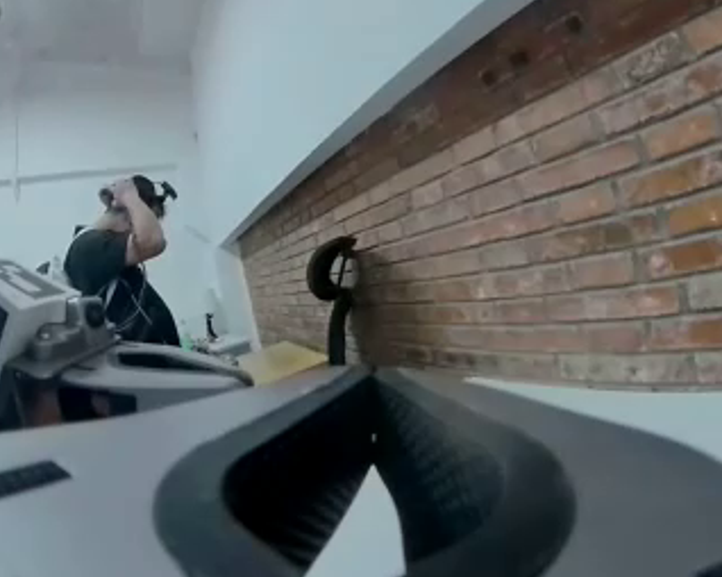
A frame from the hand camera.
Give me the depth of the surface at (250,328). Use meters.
Approx. 2.363 m
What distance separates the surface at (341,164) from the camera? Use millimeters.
Approx. 1038 mm
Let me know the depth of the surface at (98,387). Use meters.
Approx. 0.171 m
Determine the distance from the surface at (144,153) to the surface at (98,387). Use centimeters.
Approx. 254.7 cm
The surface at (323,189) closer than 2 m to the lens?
Yes
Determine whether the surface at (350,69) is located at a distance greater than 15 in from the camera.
Yes
